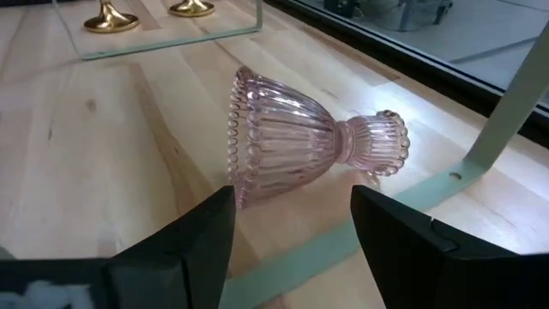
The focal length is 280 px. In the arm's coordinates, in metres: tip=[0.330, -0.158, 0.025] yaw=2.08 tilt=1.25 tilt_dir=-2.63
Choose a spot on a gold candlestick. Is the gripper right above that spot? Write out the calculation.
Gold candlestick: pixel (113, 21)
Spot straight below the gripper: (296, 251)
Gap right in the image ≈ -0.217 m
Gap up in the image ≈ 0.313 m
Image right, in the arm's axes = (cos(yaw), sin(yaw)) = (cos(2.08), sin(2.08)) = (-0.487, 0.873)
Image up, in the arm's axes = (-sin(yaw), cos(yaw)) = (-0.873, -0.487)
Move = gap right × image right + gap up × image up = -0.217 × (-0.487, 0.873) + 0.313 × (-0.873, -0.487) = (-0.168, -0.342) m
New position = tip + move = (0.330, -0.158) + (-0.168, -0.342) = (0.162, -0.500) m
Length of the move = √((-0.168)² + (-0.342)²) = 0.381 m
Lined up (within 0.02 m)? 0.381 ≥ 0.02, so no
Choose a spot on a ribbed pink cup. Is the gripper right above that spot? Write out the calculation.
Ribbed pink cup: pixel (288, 140)
Spot straight below the gripper: (296, 251)
Gap right in the image ≈ -0.003 m
Gap up in the image ≈ 0.029 m
Image right, in the arm's axes = (cos(yaw), sin(yaw)) = (cos(2.08), sin(2.08)) = (-0.487, 0.873)
Image up, in the arm's axes = (-sin(yaw), cos(yaw)) = (-0.873, -0.487)
Move = gap right × image right + gap up × image up = -0.003 × (-0.487, 0.873) + 0.029 × (-0.873, -0.487) = (-0.024, -0.017) m
New position = tip + move = (0.330, -0.158) + (-0.024, -0.017) = (0.306, -0.175) m
Length of the move = √((-0.024)² + (-0.017)²) = 0.029 m
Lined up (within 0.02 m)? 0.029 ≥ 0.02, so no
